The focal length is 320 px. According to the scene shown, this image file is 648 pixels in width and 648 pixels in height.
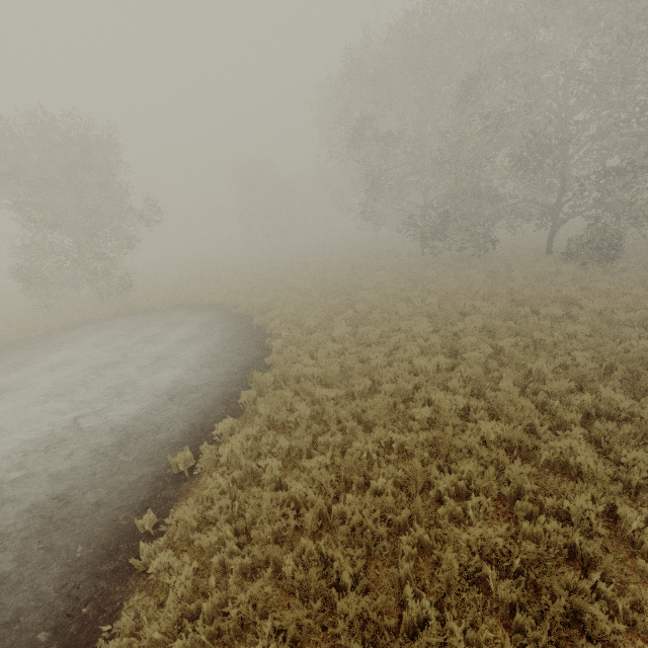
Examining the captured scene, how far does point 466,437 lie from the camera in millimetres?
5918

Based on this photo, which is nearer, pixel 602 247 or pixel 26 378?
pixel 26 378

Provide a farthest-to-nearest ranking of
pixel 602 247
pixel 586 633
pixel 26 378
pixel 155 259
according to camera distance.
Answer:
pixel 155 259, pixel 602 247, pixel 26 378, pixel 586 633

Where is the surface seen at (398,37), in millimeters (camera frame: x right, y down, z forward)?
(4579, -17601, 19938)

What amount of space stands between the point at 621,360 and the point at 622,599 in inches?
267

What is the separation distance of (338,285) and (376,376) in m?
12.2

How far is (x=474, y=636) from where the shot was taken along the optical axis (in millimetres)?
3705

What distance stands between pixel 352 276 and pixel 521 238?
1946 cm

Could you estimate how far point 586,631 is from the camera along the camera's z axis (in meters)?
3.50

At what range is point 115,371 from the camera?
12.2 metres

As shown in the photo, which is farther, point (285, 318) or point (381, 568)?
point (285, 318)

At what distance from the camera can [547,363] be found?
854cm

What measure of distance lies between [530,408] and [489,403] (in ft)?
2.72

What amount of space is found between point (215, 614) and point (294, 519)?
1601mm

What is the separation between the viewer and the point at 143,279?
101ft

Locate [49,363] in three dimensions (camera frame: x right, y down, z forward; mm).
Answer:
(-11560, 1682, 13625)

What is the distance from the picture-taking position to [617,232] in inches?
679

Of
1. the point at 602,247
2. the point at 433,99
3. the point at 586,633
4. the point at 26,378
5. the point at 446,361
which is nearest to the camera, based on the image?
the point at 586,633

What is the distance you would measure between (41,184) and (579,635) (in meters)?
25.2

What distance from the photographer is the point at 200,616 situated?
154 inches

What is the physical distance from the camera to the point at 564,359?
881cm
